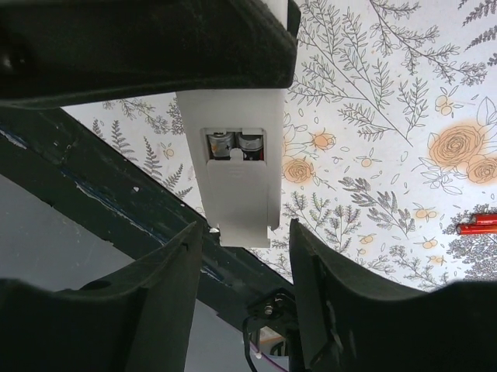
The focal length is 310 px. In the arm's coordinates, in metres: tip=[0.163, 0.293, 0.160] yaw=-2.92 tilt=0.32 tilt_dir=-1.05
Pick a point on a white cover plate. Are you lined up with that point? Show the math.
White cover plate: pixel (238, 198)
Spot straight below the gripper: (245, 228)
Error right in the picture ≈ -0.002 m
Error up in the picture ≈ 0.021 m
Picture right, in the arm's axes = (cos(yaw), sin(yaw)) = (cos(-2.92), sin(-2.92)) = (-0.976, -0.220)
Picture up, in the arm's axes = (-sin(yaw), cos(yaw)) = (0.220, -0.976)
Move = error right · picture right + error up · picture up = -0.002 · (-0.976, -0.220) + 0.021 · (0.220, -0.976) = (0.007, -0.020) m
New position = tip + move = (0.163, 0.293) + (0.007, -0.020) = (0.170, 0.273) m
Length of the move = √(0.007² + (-0.020)²) = 0.021 m
Lined up (within 0.02 m)? 0.021 ≥ 0.02, so no
